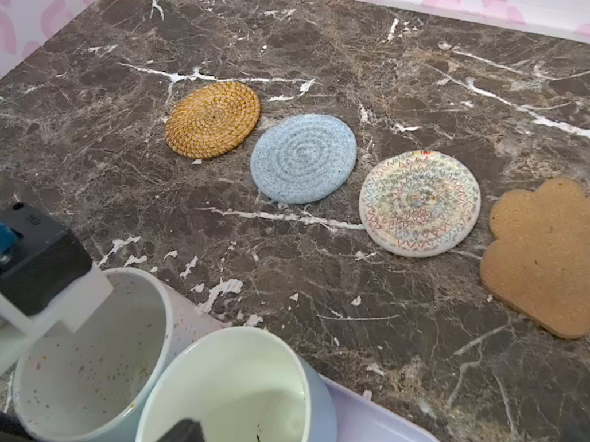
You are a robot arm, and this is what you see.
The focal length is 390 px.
I want the depth gap: how far behind the spot at pixel x=168, y=407 is the spot at pixel x=4, y=174? Answer in cm.
Answer: Approx. 30.6 centimeters
I want the depth gap: how far behind the spot at pixel x=387, y=422 is the spot at pixel x=569, y=139? Answer in cm.
Answer: Approx. 6.1 centimeters
I want the depth gap: how far behind the spot at pixel x=231, y=216 is the spot at pixel x=65, y=178? Answer in cm.
Answer: Approx. 9.3 centimeters
depth from camera for the spot at pixel x=442, y=53
Answer in cm.
Answer: Approx. 41.4 centimeters
